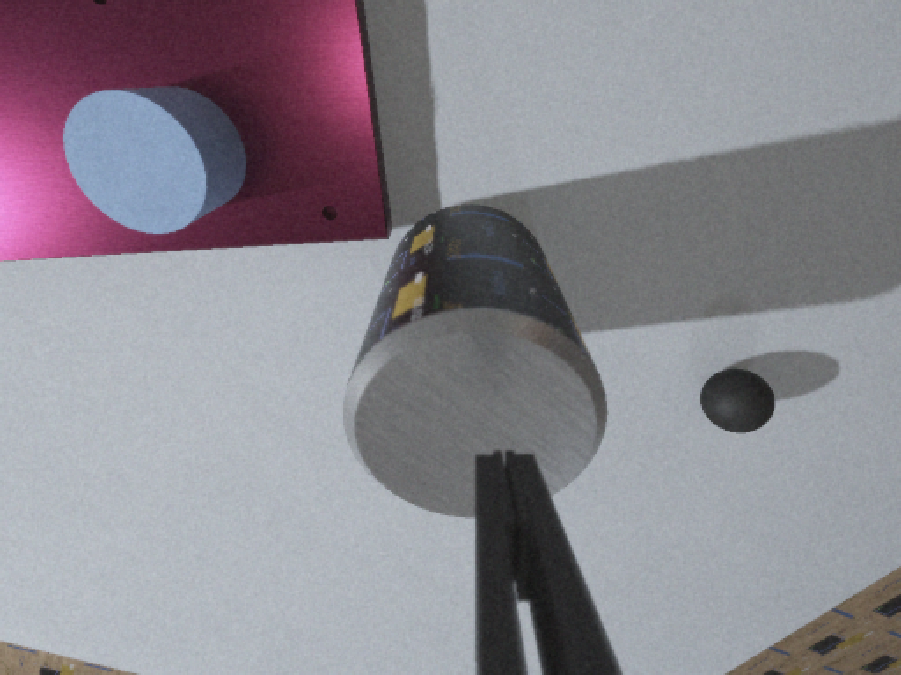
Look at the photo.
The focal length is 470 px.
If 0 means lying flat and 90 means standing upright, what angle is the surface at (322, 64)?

around 0°

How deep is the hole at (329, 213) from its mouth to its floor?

around 0.7 cm

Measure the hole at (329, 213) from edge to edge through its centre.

around 0.6 cm

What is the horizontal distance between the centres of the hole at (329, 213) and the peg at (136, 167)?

around 5.8 cm

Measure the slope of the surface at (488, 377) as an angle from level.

around 0°

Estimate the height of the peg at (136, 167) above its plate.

around 3.4 cm

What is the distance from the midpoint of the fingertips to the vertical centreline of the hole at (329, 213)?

around 6.9 cm

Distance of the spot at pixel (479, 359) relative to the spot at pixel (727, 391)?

around 16.9 cm

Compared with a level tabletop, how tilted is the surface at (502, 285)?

around 90°

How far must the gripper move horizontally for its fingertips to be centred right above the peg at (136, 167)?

around 12.6 cm

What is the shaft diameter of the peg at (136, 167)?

around 4.5 cm

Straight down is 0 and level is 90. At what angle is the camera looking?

around 30°

